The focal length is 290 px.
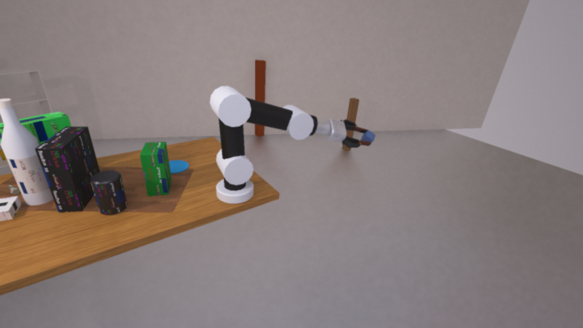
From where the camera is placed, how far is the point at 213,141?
52.92 inches

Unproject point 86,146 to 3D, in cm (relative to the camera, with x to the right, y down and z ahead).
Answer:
(-61.7, -5.2, 87.7)

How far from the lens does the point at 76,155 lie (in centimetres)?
81.7

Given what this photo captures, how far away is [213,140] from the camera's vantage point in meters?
1.351

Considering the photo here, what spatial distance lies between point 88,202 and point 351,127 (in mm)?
903

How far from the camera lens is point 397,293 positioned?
5.700 feet

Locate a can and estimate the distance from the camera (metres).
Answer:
(109, 192), 0.800 metres

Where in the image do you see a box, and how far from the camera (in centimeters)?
[69,167], 78.0 centimeters

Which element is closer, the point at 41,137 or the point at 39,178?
the point at 39,178

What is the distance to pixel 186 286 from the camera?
1.689 meters

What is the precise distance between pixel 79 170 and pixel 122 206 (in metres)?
0.157

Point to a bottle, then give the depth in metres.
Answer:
[23, 157], 0.788 metres

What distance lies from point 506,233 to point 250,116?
8.049 feet

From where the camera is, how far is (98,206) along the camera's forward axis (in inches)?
32.35

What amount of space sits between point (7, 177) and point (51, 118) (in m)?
0.287

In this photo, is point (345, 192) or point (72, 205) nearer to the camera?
point (72, 205)

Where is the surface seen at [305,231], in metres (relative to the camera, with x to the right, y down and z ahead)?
(0.105, 0.506, 2.187)

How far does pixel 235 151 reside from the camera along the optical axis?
864mm

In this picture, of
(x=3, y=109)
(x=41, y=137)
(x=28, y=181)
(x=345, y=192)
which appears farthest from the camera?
(x=345, y=192)

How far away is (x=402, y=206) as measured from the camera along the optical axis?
2.562m
